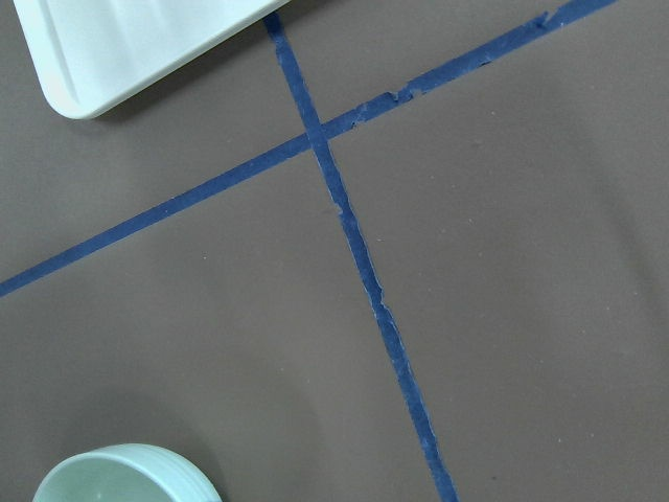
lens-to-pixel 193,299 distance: 0.318 m
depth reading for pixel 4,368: 0.377 m
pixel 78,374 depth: 0.354 m
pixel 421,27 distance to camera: 0.261 m
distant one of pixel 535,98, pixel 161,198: pixel 161,198
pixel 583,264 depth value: 0.243 m
